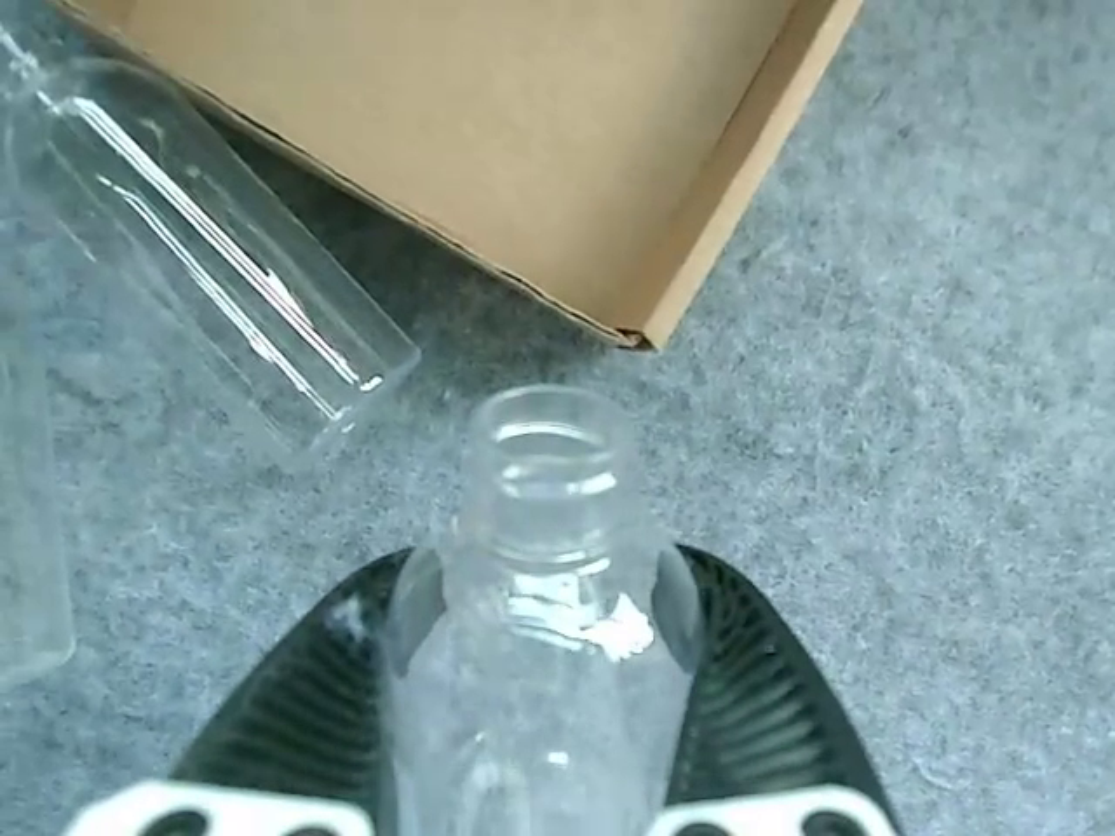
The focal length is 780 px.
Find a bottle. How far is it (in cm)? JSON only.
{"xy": [114, 157], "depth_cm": 18.9}
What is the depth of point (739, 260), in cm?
20.7
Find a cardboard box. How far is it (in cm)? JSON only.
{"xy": [586, 147], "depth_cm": 20.0}
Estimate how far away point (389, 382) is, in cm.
20.0
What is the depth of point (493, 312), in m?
0.201
